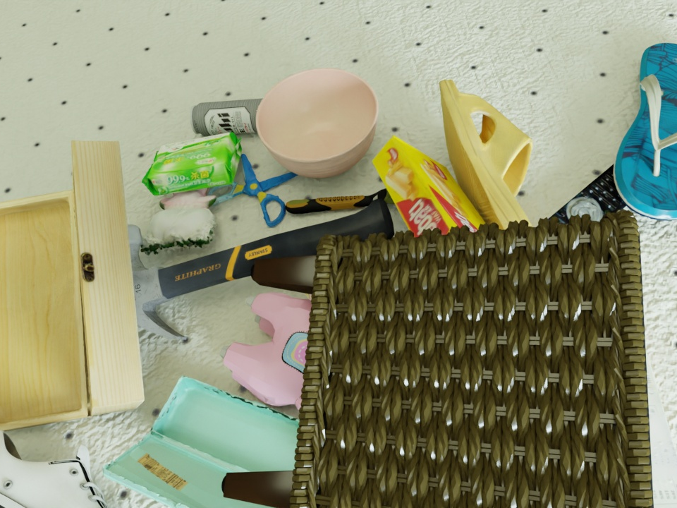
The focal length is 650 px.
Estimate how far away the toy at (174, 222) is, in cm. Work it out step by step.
Endpoints: (149, 223), (215, 223)
Physical size ≈ 7.9 cm
Size in pixels = 215 - 149 = 66 px
Depth = focal length · physical size / size in pixels = 650 · 7.9 / 66 = 77.8 cm
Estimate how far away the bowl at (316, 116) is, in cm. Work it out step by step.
Endpoints: (256, 123), (377, 123)
Physical size ≈ 14.9 cm
Size in pixels = 377 - 256 = 121 px
Depth = focal length · physical size / size in pixels = 650 · 14.9 / 121 = 80.0 cm
